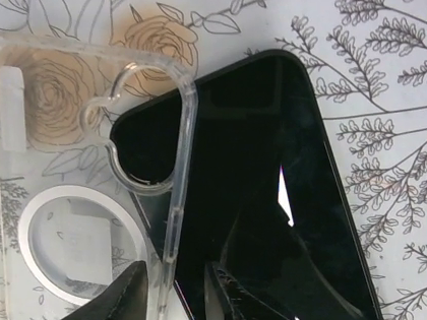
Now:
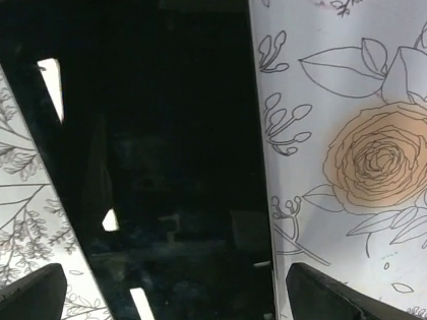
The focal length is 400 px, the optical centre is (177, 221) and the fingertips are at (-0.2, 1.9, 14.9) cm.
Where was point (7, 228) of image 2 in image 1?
[406, 163]
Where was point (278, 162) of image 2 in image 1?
out of view
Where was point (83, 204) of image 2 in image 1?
out of view
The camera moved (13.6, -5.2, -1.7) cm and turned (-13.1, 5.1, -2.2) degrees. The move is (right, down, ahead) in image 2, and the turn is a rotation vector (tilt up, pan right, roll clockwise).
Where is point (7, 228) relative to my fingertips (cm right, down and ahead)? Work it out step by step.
Match in image 1: (406, 163)
Lens distortion: small
Corrected for the turn = (406, 163) rotated by (13.1, -5.1, 2.2) degrees = (376, 78)
Shift in x = 376 - 7 = 369 px
Pixels from centre = 376 - 177 = 199 px
Depth = (focal length * move right - pixels from centre * move ahead) / shift = (400 * 13.6 - 199 * (-1.7)) / 369 = (5440 - (-338.3)) / 369 = 5778.3 / 369 = 15.7 cm
Right of the camera = (x - centre x) * depth / focal length = (7 - 177) * 15.7 / 400 = -6.7 cm
Down from the camera = (y - centre y) * depth / focal length = (228 - 221) * 15.7 / 400 = 0.3 cm
From the fingertips = (right, down, depth) - fingertips = (-6.7, 0.3, 15.7) - (-0.2, 1.9, 14.9) = (-6.5, -1.6, 0.8) cm
Would closing now pinch that exact spot? no
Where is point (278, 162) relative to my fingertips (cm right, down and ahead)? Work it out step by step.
Match in image 1: out of view, so can't triangulate
Depth ~ 13.3 cm
Right of the camera = (x - centre x) * depth / focal length = (278 - 177) * 13.3 / 400 = 3.4 cm
Down from the camera = (y - centre y) * depth / focal length = (162 - 221) * 13.3 / 400 = -2.0 cm
From the fingertips = (right, down, depth) - fingertips = (3.4, -2.0, 13.3) - (-0.2, 1.9, 14.9) = (3.6, -3.9, -1.6) cm
Would closing now pinch that exact spot? no
